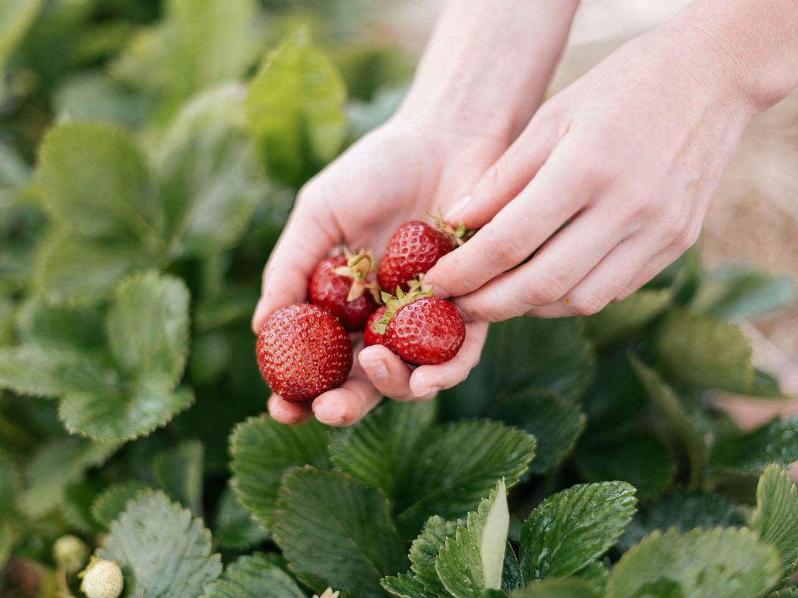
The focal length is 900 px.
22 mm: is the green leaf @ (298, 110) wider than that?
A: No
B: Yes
B
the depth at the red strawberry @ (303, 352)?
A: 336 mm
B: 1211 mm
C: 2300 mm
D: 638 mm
A
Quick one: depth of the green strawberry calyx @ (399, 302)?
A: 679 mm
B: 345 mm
B
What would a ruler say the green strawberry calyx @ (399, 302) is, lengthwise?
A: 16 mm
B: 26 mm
B
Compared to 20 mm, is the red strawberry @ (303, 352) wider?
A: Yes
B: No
A
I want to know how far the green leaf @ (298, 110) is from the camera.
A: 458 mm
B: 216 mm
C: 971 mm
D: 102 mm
A
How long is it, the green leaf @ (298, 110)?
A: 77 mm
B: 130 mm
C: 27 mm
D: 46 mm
A
